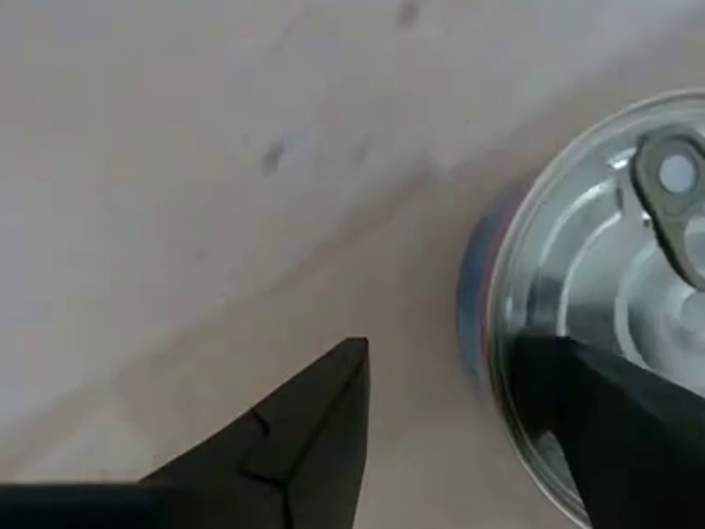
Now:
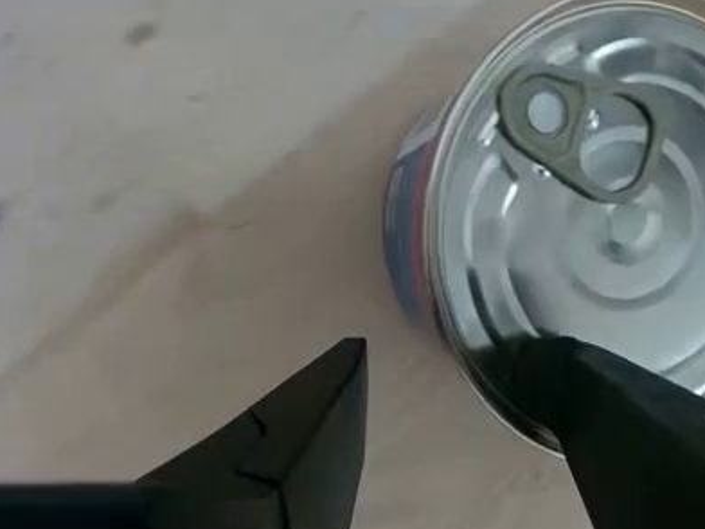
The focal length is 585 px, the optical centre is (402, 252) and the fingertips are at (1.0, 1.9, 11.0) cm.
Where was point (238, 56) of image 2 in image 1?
[485, 35]
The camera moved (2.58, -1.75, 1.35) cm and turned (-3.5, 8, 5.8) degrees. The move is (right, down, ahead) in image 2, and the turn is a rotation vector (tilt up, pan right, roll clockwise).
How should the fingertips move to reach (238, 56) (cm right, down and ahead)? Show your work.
Match in image 1: (485, 35)
Lens distortion: small
Without the rotation = (485, 35) rotated by (3.5, -8, -5.8) degrees = (379, -8)
Parallax in x = 379 − 238 = 141 px
Pixels from centre = 379 − 402 = -23 px
Depth = (focal length × move right − pixels from centre × move ahead) ÷ parallax = (585 × 2.58 − (-23) × 1.35) ÷ 141 = (1509.3 − (-31.05)) ÷ 141 = 1540.35 ÷ 141 = 10.9 cm
Right of the camera = (x − centre x) × depth ÷ focal length = (238 − 402) × 10.9 ÷ 585 = -3.1 cm
Down from the camera = (y − centre y) × depth ÷ focal length = (56 − 252) × 10.9 ÷ 585 = -3.7 cm
From the fingertips = (right, down, depth) − fingertips = (-3.1, -3.7, 10.9) − (1.0, 1.9, 11.0) = (-4.1, -5.6, -0.1) cm
Would the fingertips close on that exact spot? no
